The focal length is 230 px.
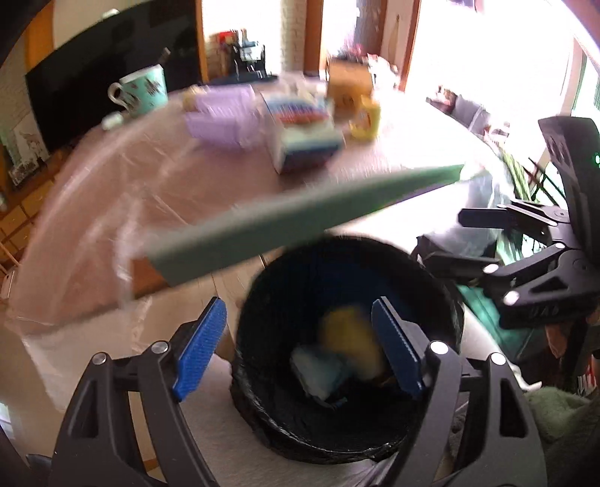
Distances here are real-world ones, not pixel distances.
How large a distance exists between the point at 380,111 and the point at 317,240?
0.525ft

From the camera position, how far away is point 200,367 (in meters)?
0.074

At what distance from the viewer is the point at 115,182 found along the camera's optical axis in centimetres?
17.3

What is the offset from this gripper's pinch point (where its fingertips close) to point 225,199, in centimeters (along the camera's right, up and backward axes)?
(-5.2, 6.7, -2.9)

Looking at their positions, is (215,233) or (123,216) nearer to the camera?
(215,233)

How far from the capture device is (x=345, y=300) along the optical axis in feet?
1.009

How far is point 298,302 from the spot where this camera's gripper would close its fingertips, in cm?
16.3

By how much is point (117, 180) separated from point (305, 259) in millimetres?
228

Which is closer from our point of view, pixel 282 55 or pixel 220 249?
pixel 220 249

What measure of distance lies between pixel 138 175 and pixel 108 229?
0.236 feet

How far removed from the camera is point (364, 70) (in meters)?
0.228

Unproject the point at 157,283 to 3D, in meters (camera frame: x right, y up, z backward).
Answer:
(-0.089, -0.025, -0.126)

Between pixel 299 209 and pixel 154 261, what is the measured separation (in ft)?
0.295

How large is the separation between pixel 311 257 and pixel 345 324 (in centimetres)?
11.8

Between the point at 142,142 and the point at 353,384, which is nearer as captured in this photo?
the point at 142,142

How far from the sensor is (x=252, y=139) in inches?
8.20

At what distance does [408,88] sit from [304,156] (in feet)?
6.157

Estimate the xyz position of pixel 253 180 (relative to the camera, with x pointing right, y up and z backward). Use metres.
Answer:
(-0.034, 0.050, -0.174)

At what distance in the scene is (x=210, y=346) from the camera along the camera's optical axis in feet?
0.289

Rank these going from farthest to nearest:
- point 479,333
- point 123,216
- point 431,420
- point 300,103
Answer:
point 479,333 → point 300,103 → point 123,216 → point 431,420

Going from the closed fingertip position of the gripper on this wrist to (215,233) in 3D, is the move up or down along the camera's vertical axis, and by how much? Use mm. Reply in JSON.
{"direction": "up", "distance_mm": 41}

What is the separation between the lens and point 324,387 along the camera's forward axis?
0.275 metres

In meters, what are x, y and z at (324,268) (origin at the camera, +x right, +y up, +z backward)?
(0.033, -0.029, -0.278)

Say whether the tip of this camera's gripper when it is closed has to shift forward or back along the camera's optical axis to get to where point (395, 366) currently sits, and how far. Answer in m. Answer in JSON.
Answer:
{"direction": "back", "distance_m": 0.054}

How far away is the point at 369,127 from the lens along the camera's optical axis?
21.2 centimetres

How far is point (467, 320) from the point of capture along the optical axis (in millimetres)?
248

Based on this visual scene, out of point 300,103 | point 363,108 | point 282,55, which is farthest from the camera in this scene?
point 282,55
